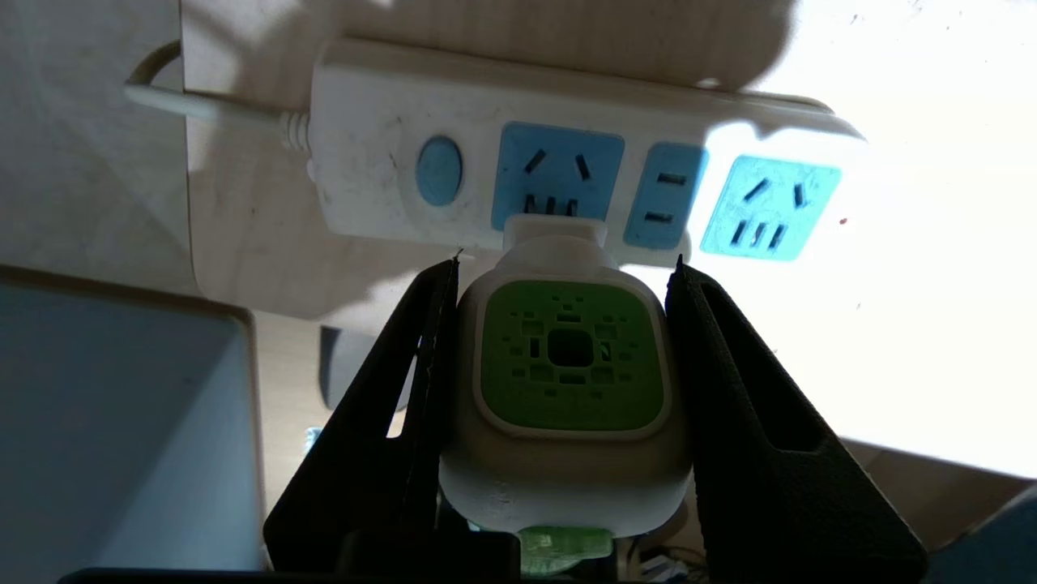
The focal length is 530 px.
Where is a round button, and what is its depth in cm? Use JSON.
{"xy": [440, 169], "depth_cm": 14.4}
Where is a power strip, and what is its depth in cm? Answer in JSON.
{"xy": [373, 146], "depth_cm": 14.4}
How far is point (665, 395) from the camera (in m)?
0.097
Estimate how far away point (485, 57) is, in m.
0.154
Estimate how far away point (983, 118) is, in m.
0.171
